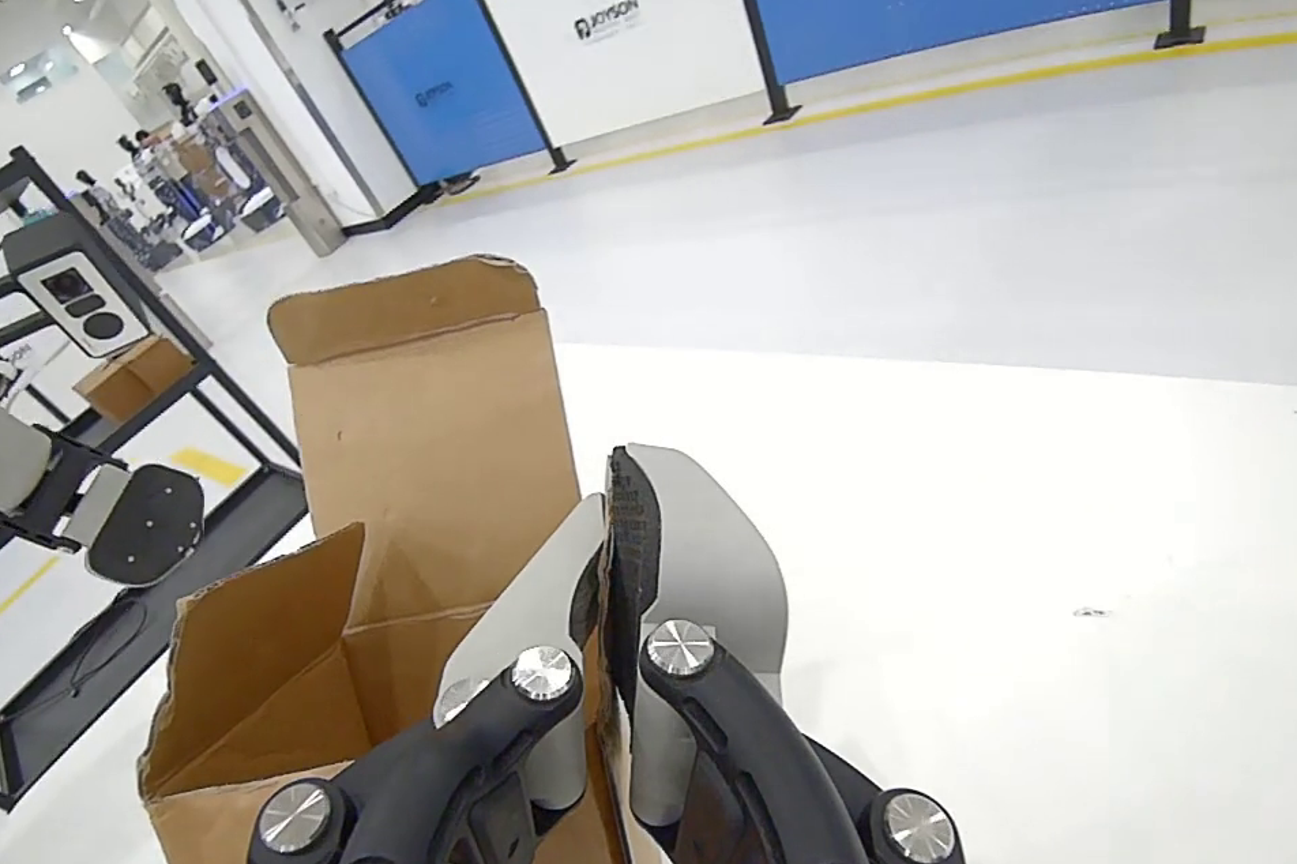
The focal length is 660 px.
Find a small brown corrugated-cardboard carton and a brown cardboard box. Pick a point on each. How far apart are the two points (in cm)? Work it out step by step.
Small brown corrugated-cardboard carton: pixel (439, 473), depth: about 17.2 cm
Brown cardboard box: pixel (155, 364), depth: about 116.3 cm
Gap in the image plane: about 83.6 cm
Depth gap = 116.3 - 17.2 = 99.1 cm
Distance = sqrt(gap in the image plane^2 + depth gap^2) = sqrt(83.6^2 + 99.1^2) = 129.7 cm
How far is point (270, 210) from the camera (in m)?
4.162
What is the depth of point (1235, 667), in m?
0.215
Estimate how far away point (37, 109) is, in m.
3.745
